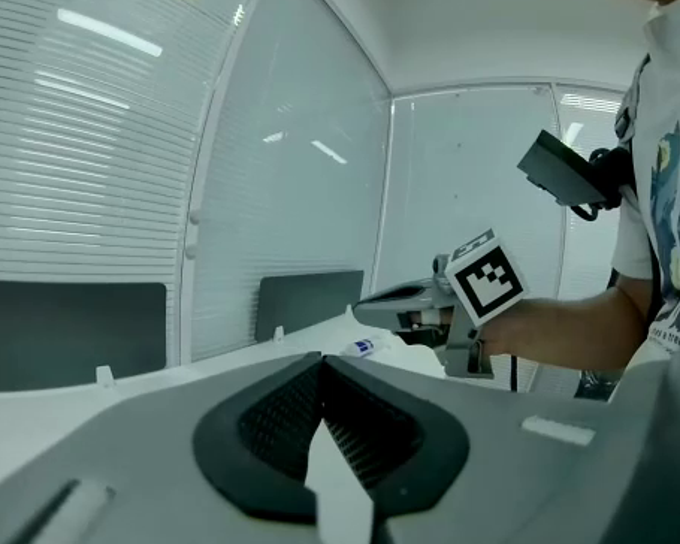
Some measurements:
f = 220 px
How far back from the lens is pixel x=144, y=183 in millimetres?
396

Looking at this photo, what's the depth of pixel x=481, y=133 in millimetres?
1124

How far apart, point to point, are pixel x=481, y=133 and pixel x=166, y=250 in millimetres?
1674

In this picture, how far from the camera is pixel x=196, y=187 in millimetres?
483

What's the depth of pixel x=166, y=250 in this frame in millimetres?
483

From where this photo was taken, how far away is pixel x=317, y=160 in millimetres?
881

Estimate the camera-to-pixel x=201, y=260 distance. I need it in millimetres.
559

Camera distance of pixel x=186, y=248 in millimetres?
497

